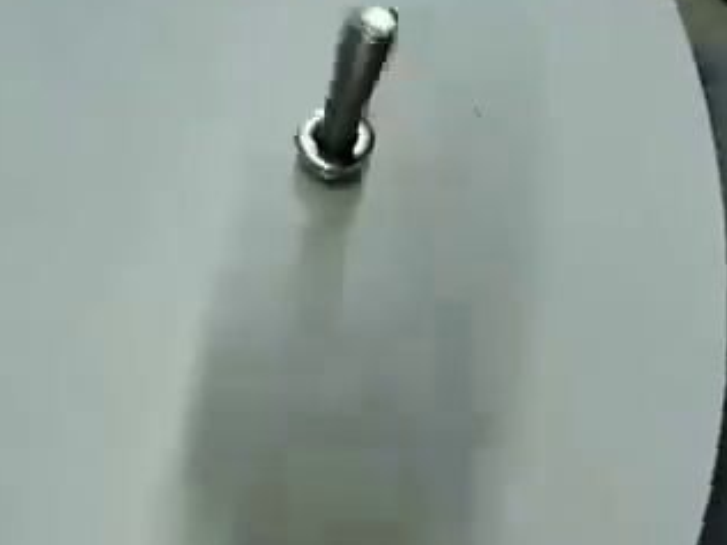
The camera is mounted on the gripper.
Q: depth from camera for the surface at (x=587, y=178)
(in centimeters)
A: Looks like 14.8 centimeters.
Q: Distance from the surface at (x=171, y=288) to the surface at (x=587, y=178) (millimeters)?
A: I get 134 millimeters.
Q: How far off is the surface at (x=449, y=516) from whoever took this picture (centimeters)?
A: About 12.0 centimeters from the camera.
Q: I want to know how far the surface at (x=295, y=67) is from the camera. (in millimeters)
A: Roughly 149 millimeters.
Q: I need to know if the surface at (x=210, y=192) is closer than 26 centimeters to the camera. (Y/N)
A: Y
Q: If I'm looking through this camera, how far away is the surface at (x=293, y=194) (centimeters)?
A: Estimated at 13.8 centimeters.
